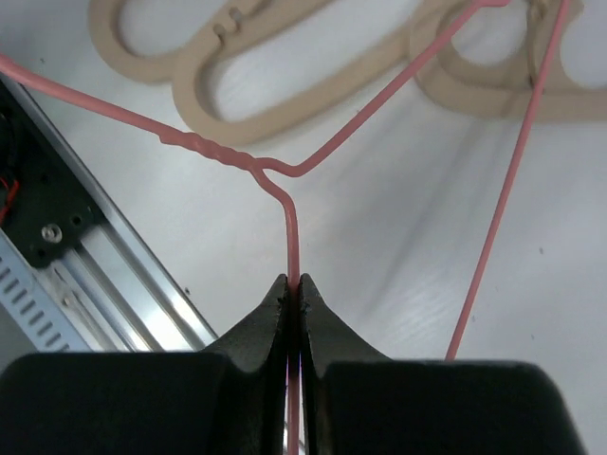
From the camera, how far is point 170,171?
0.886ft

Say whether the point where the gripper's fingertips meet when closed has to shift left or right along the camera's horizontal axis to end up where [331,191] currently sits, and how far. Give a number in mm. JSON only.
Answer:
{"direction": "right", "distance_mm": 23}

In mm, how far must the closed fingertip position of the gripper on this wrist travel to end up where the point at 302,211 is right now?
117

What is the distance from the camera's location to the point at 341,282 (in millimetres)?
262

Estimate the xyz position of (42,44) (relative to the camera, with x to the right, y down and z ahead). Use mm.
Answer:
(-193, -138, 272)

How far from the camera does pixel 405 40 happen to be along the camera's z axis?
23.6 centimetres

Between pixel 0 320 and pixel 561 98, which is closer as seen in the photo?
pixel 561 98

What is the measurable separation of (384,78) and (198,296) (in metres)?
0.20

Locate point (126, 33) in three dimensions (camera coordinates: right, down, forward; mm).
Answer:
(-127, -141, 263)

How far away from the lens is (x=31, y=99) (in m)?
0.28

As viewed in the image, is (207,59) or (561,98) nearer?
(561,98)

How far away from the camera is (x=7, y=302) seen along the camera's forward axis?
0.30 m

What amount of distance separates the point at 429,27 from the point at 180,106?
6.73 inches

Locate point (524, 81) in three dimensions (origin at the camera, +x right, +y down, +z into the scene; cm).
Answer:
(13.7, -9.3, 22.8)

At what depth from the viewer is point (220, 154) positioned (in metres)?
0.26

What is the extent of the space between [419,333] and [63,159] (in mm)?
292

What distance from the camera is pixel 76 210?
273 mm

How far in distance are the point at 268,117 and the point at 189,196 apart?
82 mm

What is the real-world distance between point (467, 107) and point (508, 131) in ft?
0.11

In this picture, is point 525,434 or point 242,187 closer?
point 525,434

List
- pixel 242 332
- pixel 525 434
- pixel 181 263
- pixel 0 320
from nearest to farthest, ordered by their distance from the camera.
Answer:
pixel 525 434
pixel 242 332
pixel 181 263
pixel 0 320

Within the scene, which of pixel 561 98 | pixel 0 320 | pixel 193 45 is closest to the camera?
pixel 561 98

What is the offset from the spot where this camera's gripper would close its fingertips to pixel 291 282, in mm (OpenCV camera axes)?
(-1, -2, -14)

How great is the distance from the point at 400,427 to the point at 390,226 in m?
0.23

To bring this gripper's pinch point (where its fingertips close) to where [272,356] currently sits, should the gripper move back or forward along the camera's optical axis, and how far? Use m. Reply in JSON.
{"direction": "back", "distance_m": 0.074}

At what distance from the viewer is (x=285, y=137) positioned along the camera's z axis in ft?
0.84

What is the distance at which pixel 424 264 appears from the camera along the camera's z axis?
254 mm
